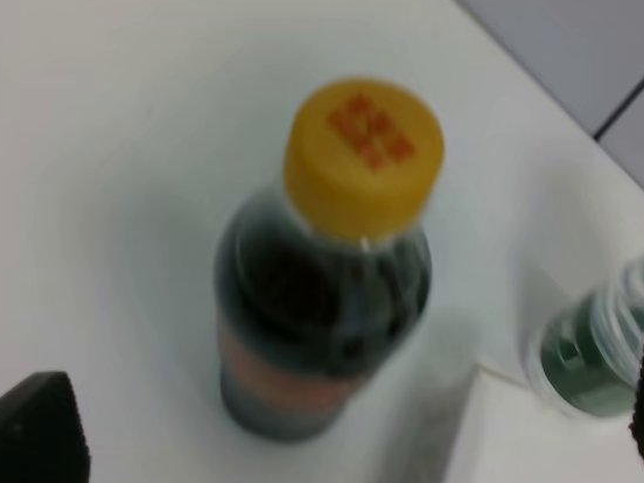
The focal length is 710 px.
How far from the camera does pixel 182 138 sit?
1.449 ft

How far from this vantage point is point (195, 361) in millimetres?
384

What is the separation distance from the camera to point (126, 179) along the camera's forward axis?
1.385 feet

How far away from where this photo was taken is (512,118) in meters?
0.496

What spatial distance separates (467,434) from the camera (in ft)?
1.181

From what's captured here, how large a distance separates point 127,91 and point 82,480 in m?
0.363

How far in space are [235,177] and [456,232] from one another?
0.470 feet

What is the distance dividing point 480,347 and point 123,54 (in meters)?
0.288

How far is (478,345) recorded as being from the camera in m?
0.419

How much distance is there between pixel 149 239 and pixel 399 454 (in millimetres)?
184

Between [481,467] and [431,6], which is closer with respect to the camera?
[481,467]

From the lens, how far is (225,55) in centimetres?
47.5

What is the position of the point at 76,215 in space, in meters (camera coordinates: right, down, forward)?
(-0.140, -0.015, 0.406)

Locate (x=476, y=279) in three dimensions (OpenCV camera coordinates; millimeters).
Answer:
(95, 23, 438)

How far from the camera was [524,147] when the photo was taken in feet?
1.596

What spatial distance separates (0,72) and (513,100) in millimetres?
336

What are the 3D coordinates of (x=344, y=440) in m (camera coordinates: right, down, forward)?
(0.012, 0.107, 0.382)

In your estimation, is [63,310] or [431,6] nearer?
[63,310]

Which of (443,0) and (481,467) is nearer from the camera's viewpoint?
(481,467)

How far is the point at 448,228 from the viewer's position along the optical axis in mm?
450

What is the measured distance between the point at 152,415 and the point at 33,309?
0.085 metres
